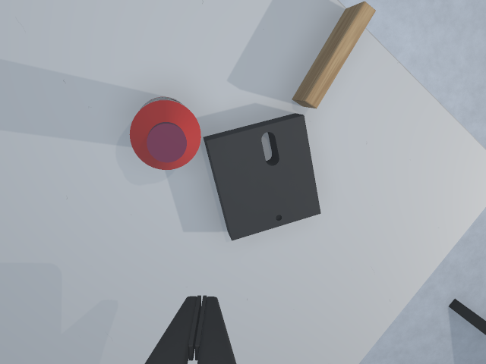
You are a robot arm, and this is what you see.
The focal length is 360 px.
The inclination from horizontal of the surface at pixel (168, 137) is 0 deg.
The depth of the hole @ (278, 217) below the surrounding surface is 0.2 in.
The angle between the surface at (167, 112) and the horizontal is 57 deg.
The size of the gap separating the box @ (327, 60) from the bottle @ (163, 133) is 4.7 in.
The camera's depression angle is 71 deg.
